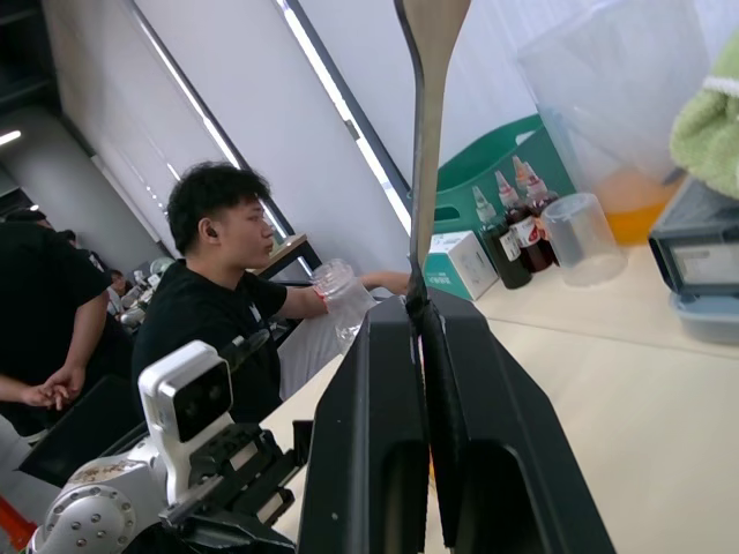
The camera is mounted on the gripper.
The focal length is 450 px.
The spot at pixel x=214, y=215 — depth, in millimeters? approx. 993 millimeters
The spot at pixel x=454, y=375 — depth, in millimeters? approx. 66 millimeters
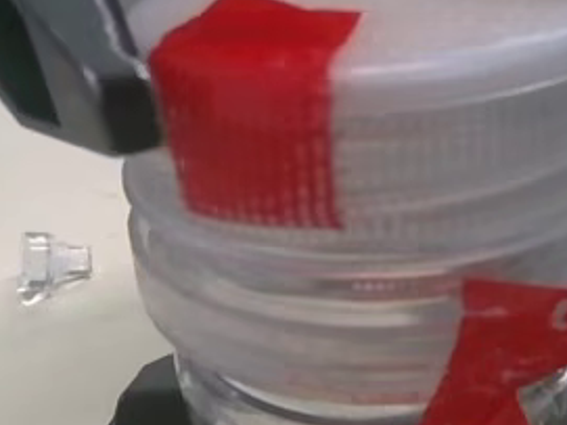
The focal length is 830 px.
The spot at pixel x=283, y=325 — depth, in millimeters? approx. 54 millimeters
The spot at pixel x=409, y=415 — depth, in millimeters? approx. 55 millimeters
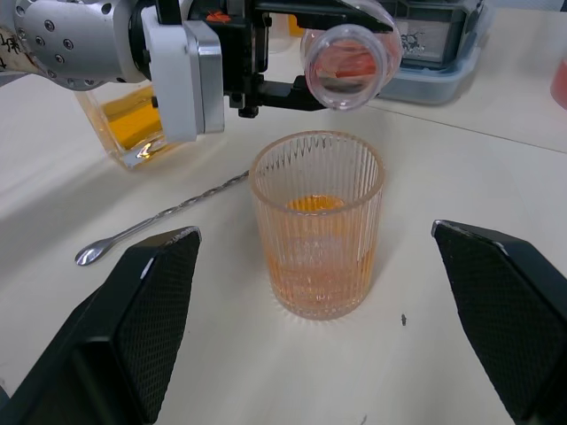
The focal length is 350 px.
The spot at pixel x=101, y=167 — depth, in millimeters? approx. 352 millimeters
The spot at pixel x=244, y=78 — depth, in millimeters? approx. 195 millimeters
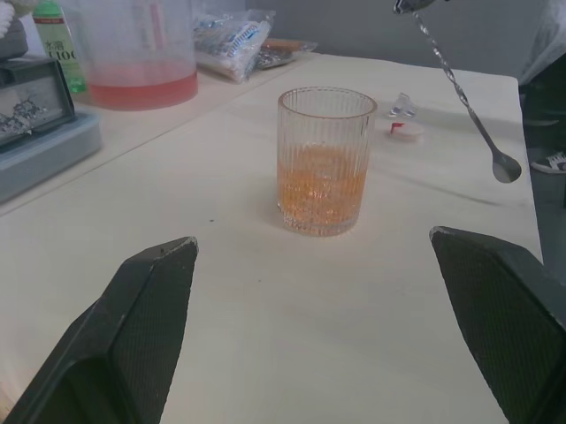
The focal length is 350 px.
The spot at pixel x=446, y=196 — depth, in millimeters? approx. 311 millimeters
The spot at pixel x=524, y=367 — depth, in millimeters? approx. 64 millimeters
